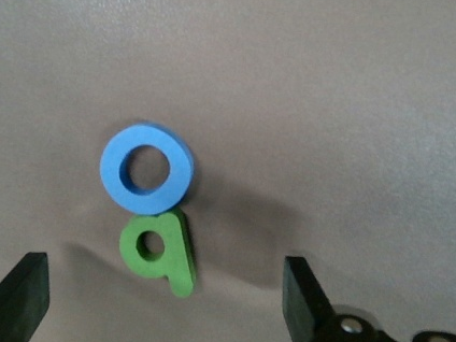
I need the offset from my fingertips to the green letter at pixel x=158, y=251 along my own left/right, up/down and forward/back axes. Use cm.
0.3cm left, 1.2cm up, 0.3cm back

